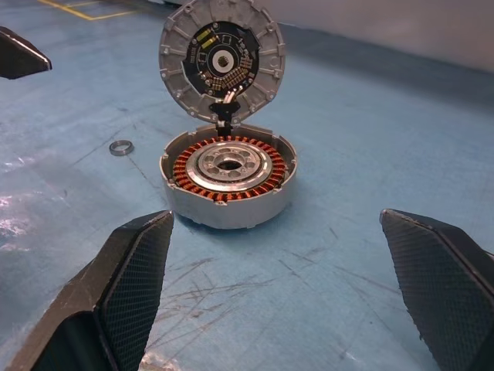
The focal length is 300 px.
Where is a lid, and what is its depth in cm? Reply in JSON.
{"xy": [221, 48], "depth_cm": 21.8}
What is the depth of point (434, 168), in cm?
28.4
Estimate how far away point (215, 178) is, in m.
0.21
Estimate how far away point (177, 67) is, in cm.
22.2
